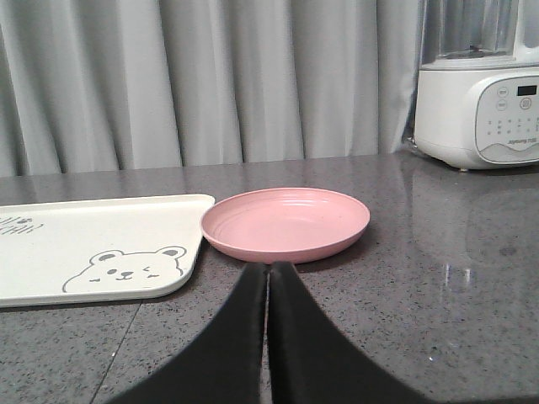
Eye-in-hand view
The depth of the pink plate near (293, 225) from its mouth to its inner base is 22 mm.
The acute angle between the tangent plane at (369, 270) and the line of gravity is 90°.
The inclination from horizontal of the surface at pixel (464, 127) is 87°.
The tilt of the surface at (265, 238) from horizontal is 1°.
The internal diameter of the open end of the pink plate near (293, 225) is 187 mm.
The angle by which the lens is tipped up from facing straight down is 71°.
